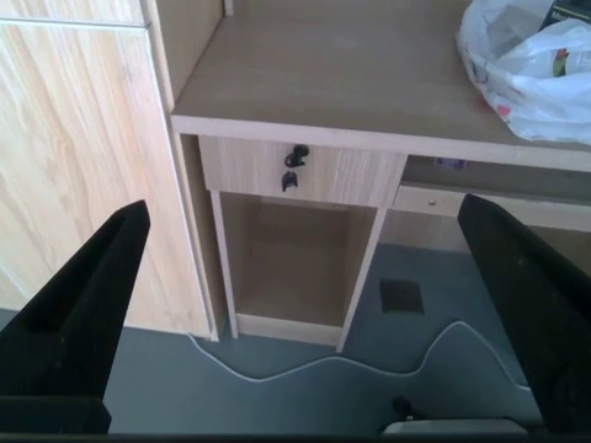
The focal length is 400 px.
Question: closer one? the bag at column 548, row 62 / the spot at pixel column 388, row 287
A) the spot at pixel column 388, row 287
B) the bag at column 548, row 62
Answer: B

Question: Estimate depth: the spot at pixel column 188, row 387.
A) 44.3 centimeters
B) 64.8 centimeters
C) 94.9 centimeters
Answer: C

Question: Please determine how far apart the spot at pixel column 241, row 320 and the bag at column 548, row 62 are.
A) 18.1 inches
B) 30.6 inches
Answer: B

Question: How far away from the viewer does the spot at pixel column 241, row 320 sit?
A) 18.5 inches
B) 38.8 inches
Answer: B

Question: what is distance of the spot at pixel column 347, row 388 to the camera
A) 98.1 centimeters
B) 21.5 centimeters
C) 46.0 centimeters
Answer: A

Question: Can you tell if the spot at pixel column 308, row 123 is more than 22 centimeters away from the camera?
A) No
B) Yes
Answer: B

